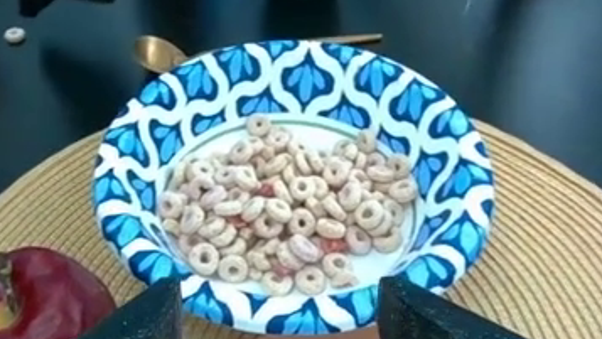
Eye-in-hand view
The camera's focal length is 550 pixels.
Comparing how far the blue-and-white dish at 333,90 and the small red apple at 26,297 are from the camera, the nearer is the small red apple.
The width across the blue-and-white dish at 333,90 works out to 0.176 m.
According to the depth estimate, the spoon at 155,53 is 0.372 m from the camera.
